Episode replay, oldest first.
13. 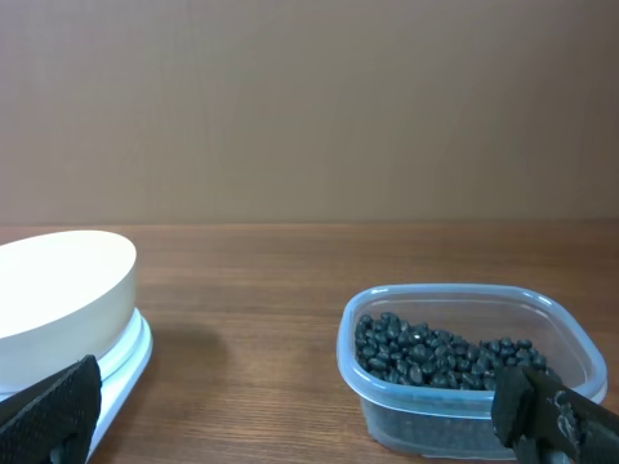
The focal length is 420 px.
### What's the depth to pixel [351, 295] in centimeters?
45

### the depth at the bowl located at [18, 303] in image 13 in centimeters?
37

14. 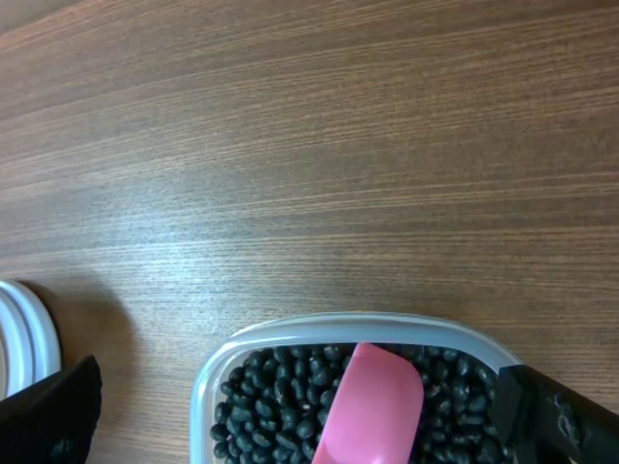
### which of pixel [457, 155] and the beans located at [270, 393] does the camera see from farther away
pixel [457, 155]

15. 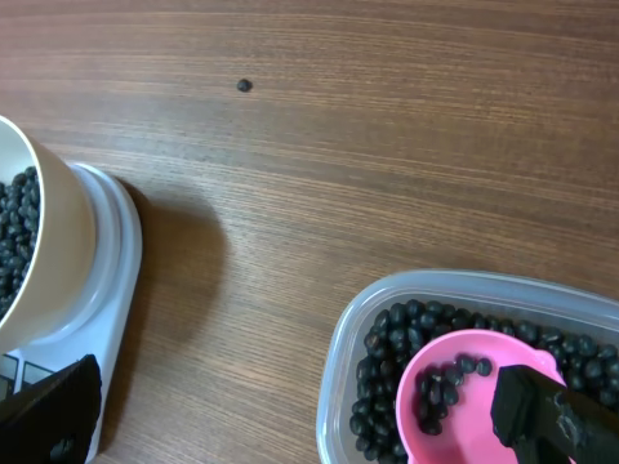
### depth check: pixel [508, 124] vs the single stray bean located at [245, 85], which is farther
single stray bean located at [245, 85]

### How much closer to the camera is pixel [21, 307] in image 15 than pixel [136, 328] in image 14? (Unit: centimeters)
8

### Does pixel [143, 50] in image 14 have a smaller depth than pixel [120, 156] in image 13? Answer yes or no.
yes

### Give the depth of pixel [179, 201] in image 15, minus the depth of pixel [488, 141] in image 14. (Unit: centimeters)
9

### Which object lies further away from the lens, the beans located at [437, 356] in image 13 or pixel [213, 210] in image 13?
pixel [213, 210] in image 13

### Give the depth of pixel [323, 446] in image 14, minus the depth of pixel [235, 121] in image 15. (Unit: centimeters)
-16

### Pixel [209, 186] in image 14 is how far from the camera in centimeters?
31

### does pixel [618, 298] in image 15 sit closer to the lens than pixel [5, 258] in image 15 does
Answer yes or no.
yes

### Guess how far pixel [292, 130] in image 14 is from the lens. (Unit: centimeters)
29

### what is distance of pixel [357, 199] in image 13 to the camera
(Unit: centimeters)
62

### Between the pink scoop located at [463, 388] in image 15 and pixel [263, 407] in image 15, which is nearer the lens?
pink scoop located at [463, 388] in image 15

